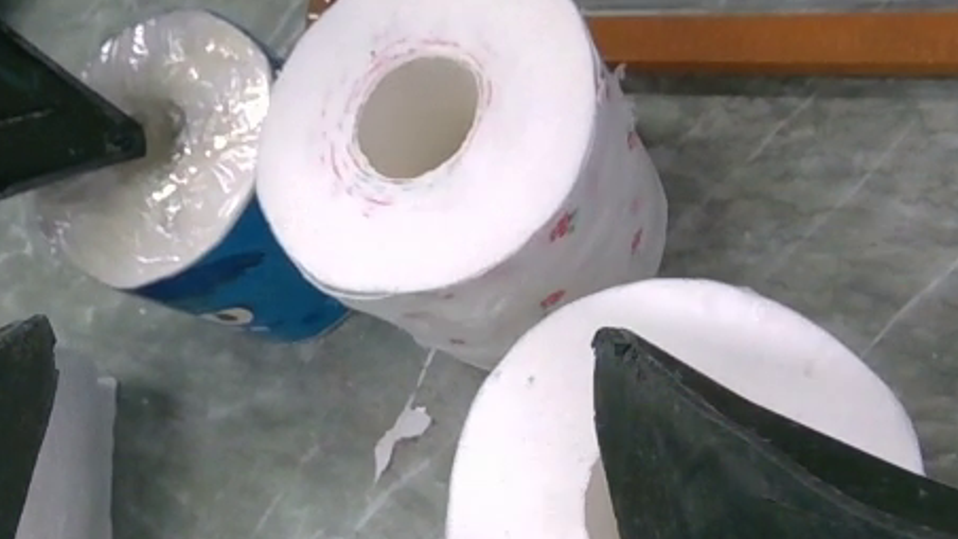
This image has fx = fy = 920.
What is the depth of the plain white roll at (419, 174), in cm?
26.5
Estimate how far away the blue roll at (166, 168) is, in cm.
35.4
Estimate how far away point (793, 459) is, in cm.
8.8
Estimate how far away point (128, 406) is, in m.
0.437
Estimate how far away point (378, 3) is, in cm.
29.3
